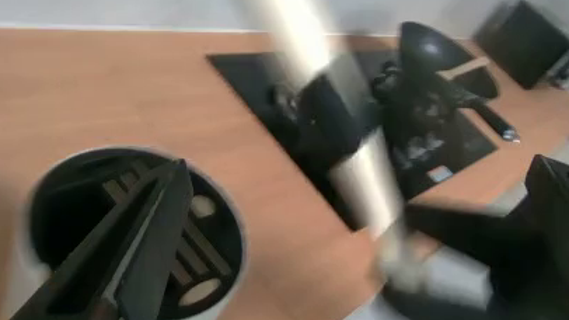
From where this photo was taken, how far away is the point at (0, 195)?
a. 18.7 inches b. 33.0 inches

a. 18.7 inches

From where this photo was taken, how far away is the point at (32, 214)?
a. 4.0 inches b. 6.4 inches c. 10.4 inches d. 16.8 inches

c. 10.4 inches

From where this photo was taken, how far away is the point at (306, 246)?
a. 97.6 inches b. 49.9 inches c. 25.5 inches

c. 25.5 inches

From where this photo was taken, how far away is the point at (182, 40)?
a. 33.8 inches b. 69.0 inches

a. 33.8 inches

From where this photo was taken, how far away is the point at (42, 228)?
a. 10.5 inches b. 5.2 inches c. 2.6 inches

a. 10.5 inches

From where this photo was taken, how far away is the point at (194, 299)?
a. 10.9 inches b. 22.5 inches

a. 10.9 inches

